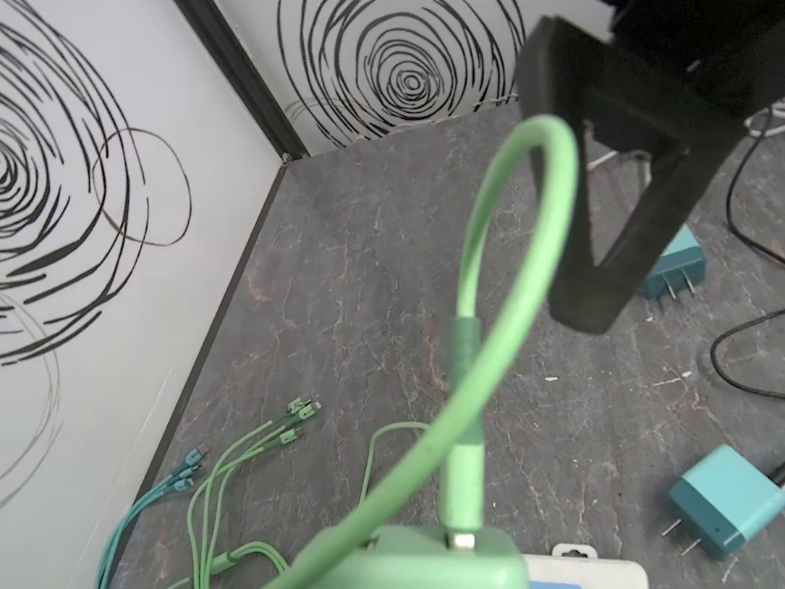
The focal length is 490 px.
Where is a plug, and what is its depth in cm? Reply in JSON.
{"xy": [724, 498], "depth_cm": 26.5}
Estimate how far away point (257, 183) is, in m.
0.689
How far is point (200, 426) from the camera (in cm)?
49.5
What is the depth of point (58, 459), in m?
0.452
